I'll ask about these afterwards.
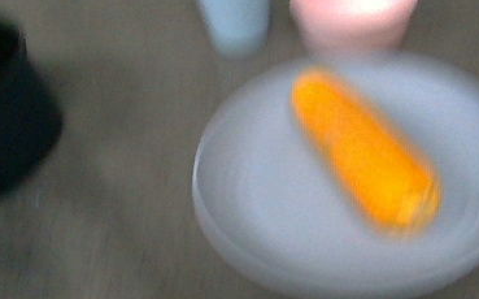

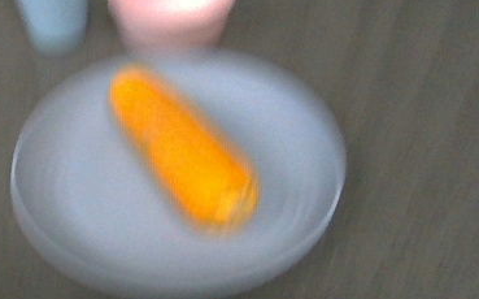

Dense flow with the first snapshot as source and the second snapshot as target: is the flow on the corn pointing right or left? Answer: Left.
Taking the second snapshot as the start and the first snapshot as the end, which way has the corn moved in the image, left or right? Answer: Right.
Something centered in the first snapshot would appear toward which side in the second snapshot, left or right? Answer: Left.
